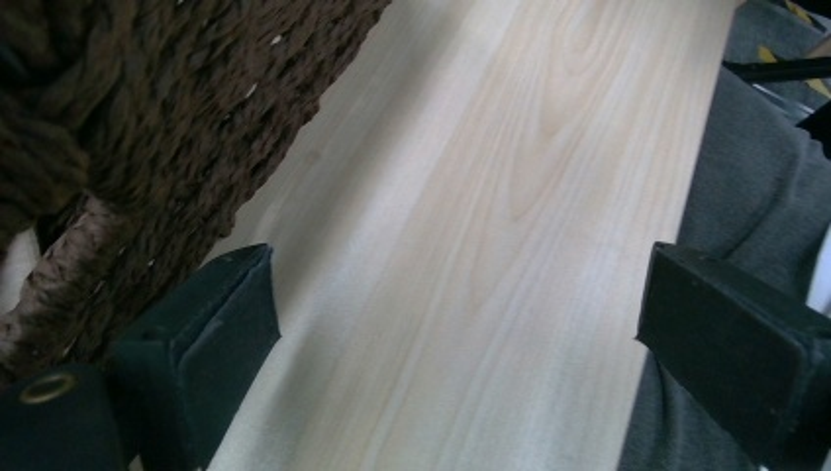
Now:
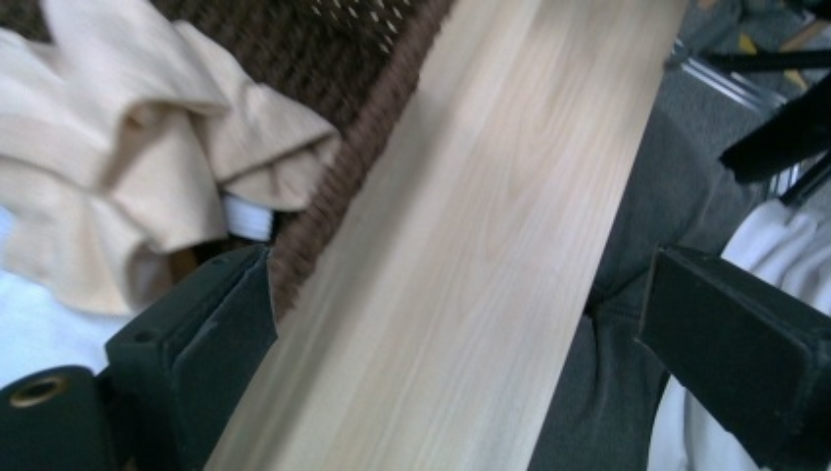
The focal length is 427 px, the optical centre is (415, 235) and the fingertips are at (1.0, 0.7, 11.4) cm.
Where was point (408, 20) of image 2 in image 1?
out of view
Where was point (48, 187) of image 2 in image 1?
out of view
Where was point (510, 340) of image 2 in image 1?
[553, 345]
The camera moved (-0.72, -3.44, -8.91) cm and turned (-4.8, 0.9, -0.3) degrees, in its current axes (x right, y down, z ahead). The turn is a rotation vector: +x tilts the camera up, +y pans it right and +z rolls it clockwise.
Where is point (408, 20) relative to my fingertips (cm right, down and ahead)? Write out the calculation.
Same point in image 1: out of view, so can't triangulate
Depth by eye ≈ 21.4 cm
Right of the camera = (x - centre x) * depth / focal length = (408 - 415) * 21.4 / 427 = -0.4 cm
Down from the camera = (y - centre y) * depth / focal length = (20 - 235) * 21.4 / 427 = -10.8 cm
From the fingertips = (right, down, depth) - fingertips = (-0.4, -10.8, 21.4) - (1.0, 0.7, 11.4) = (-1.4, -11.5, 10.0) cm
Would closing now pinch that exact spot? no
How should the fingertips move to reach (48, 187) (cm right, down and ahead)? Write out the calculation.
Same point in image 1: out of view, so can't triangulate
Depth by eye ≈ 17.0 cm
Right of the camera ≈ -14.8 cm
Down from the camera ≈ -2.0 cm
From the fingertips = (right, down, depth) - fingertips = (-14.8, -2.0, 17.0) - (1.0, 0.7, 11.4) = (-15.8, -2.7, 5.6) cm
Would closing now pinch that exact spot? no
